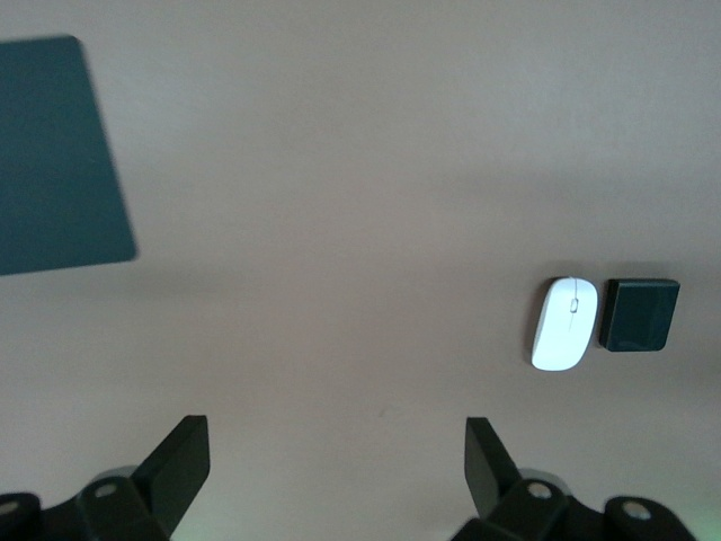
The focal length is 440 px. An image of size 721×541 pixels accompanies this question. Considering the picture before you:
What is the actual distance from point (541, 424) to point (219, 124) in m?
0.50

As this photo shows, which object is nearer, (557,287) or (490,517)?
(490,517)

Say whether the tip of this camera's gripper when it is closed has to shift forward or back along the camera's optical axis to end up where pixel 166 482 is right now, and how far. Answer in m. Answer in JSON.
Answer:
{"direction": "back", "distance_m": 0.045}

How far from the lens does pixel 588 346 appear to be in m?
0.51

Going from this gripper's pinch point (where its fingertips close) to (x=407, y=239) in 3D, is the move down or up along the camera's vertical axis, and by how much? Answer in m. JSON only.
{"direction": "up", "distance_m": 0.100}

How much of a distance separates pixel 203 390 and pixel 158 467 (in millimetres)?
409

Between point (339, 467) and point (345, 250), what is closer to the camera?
point (345, 250)

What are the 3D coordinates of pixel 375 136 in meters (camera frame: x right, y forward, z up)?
(0.011, 0.424, 0.134)

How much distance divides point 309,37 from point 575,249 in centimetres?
34.5

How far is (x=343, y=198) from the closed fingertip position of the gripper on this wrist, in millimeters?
309

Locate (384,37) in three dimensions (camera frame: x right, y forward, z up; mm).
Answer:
(19, 398, 218)

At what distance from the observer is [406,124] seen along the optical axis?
1.385 ft

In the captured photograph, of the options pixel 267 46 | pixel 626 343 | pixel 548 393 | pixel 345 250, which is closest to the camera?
pixel 267 46

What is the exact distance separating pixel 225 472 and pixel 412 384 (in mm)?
255

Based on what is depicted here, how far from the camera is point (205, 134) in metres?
0.41

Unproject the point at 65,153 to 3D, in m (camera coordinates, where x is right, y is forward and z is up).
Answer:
(-0.282, 0.409, 0.115)

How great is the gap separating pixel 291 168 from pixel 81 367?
12.69 inches

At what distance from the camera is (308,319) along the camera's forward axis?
477 mm

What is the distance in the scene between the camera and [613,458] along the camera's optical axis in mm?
561

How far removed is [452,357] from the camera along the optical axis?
1.648 ft

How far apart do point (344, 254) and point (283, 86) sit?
0.563 feet

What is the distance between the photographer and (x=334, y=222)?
44.7 cm

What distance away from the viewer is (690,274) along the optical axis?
19.28 inches

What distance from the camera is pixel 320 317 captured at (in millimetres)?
477

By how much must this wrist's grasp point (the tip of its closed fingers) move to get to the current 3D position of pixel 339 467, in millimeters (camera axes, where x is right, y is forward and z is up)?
(-20, 375, -175)

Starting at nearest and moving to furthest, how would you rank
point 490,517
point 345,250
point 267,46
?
point 490,517 → point 267,46 → point 345,250

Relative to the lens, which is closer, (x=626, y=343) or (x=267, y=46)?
(x=267, y=46)
